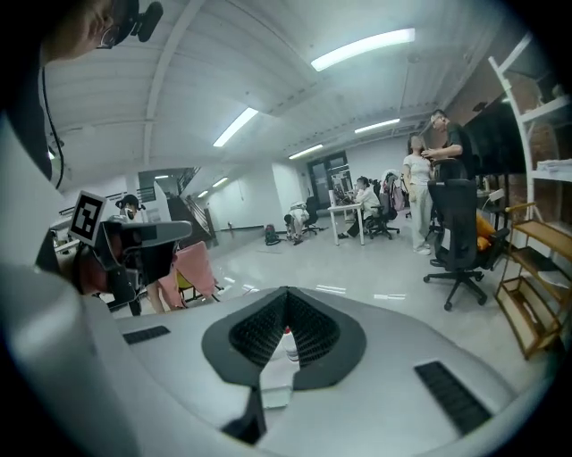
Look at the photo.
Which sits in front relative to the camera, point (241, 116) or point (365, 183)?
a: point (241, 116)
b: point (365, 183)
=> a
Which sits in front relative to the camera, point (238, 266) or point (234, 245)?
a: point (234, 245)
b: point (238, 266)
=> b
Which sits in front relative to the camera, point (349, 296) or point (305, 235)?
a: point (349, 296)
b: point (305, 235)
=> a
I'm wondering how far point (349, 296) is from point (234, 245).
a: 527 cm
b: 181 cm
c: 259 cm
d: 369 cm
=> d
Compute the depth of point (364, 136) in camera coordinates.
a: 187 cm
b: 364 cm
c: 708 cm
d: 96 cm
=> b
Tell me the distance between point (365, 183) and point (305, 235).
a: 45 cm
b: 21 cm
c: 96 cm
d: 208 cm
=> d
